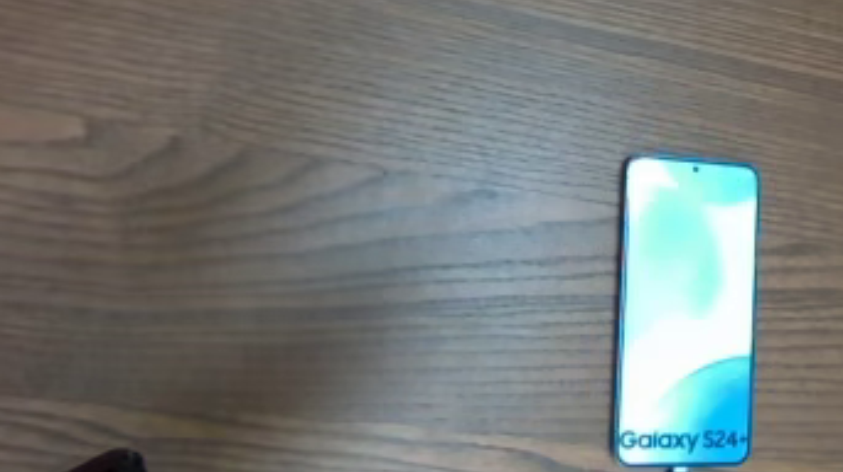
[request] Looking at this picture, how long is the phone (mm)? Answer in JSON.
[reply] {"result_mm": 156}
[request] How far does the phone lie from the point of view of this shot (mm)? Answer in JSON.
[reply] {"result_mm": 415}
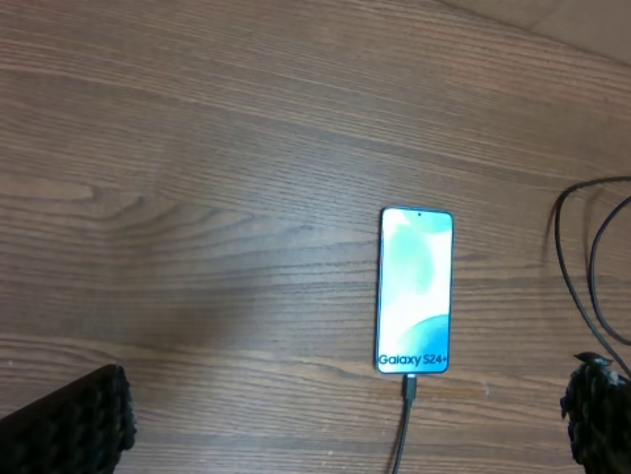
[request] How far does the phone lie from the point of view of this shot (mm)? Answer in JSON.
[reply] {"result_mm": 415}
